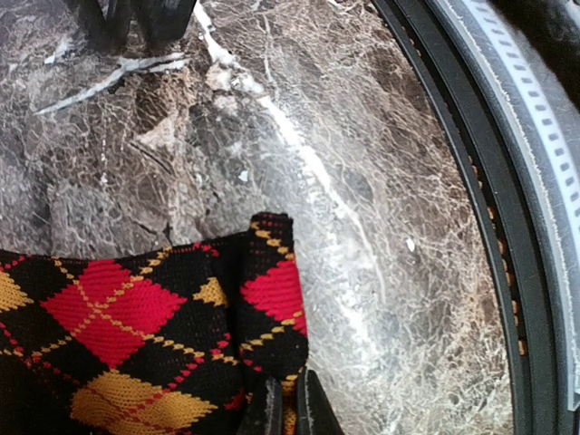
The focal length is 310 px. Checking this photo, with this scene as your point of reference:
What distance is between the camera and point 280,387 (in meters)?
0.08

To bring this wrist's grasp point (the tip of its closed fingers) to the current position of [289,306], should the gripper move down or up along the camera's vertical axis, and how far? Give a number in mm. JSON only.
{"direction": "up", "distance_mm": 30}

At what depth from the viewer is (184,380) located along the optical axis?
84 millimetres

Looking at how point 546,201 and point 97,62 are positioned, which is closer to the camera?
point 97,62

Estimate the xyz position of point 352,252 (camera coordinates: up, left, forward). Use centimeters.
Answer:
(-1.3, -2.6, 11.3)

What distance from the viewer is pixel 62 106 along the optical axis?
104 millimetres

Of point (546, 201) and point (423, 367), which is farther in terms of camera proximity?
point (546, 201)

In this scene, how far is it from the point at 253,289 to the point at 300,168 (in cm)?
5.3

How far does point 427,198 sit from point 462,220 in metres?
0.02

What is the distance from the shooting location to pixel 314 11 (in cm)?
13.6

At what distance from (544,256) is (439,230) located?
0.08m

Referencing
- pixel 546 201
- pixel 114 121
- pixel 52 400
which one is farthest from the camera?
pixel 546 201

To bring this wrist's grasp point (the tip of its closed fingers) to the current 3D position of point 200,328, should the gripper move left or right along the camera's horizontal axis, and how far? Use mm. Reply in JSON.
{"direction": "left", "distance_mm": 27}

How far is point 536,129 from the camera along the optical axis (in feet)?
0.49

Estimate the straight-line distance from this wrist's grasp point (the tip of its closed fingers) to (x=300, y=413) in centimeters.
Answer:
2.6

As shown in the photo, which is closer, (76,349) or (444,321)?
(76,349)

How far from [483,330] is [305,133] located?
12.0 cm

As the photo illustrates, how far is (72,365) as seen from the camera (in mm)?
78

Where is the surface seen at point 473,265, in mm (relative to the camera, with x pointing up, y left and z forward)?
(-21, -87, 122)

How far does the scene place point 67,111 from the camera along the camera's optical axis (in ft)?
0.34

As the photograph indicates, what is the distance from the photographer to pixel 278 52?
0.413 feet

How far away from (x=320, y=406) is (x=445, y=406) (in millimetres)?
82

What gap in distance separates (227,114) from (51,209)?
79mm

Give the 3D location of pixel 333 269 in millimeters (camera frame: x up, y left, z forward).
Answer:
(-18, -18, 111)

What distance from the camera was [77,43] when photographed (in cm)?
11.1

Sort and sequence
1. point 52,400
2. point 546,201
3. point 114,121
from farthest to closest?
point 546,201
point 114,121
point 52,400

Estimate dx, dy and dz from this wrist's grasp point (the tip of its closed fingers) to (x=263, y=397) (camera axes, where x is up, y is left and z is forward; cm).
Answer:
(0.7, 0.8, -1.9)
